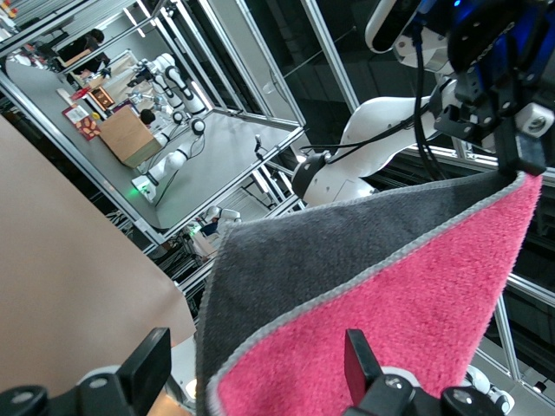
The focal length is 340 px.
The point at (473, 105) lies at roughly 25.6 centimetres from the camera.
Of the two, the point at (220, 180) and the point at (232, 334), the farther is the point at (220, 180).
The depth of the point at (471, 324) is 18.4 centimetres.
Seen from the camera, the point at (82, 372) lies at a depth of 55.8 centimetres.
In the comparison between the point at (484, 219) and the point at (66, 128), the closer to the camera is the point at (484, 219).
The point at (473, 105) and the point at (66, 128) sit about 204.0 centimetres from each other.
